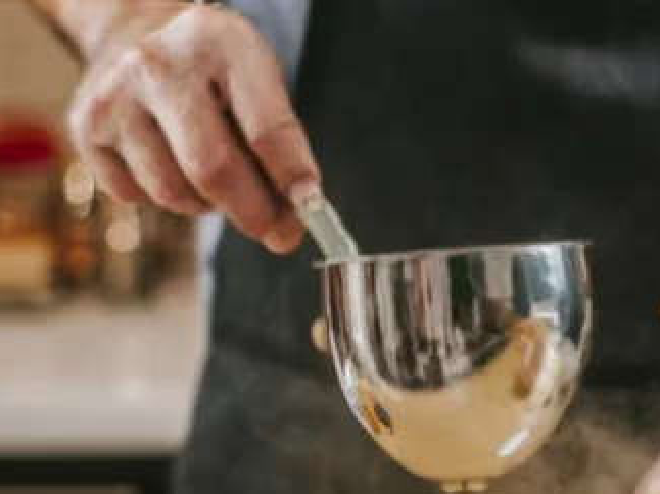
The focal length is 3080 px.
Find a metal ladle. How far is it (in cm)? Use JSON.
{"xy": [454, 348], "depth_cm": 131.7}
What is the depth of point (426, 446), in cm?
135.3
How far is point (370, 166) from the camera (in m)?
1.71
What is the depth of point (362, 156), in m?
1.71
